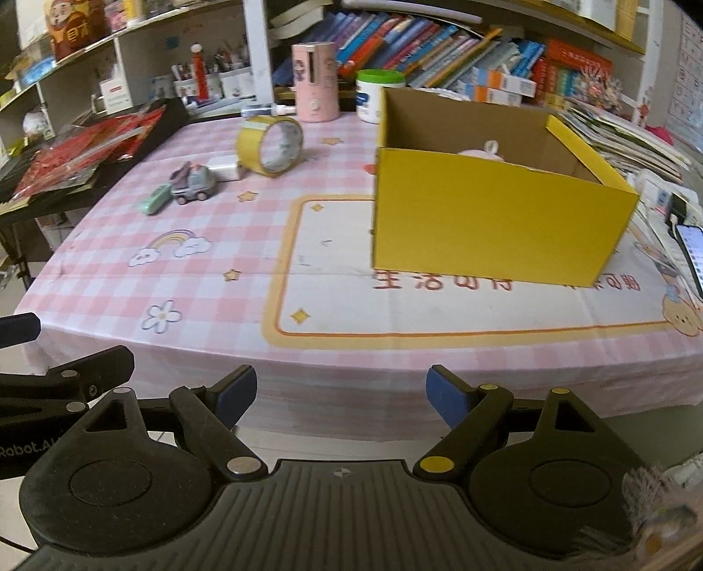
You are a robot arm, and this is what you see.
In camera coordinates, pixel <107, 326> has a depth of 260 mm.
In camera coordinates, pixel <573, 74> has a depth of 559 mm.
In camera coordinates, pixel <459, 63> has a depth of 583 mm.
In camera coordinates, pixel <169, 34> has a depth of 695 mm.
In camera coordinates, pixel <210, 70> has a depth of 721 mm.
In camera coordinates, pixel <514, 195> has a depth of 218 mm.
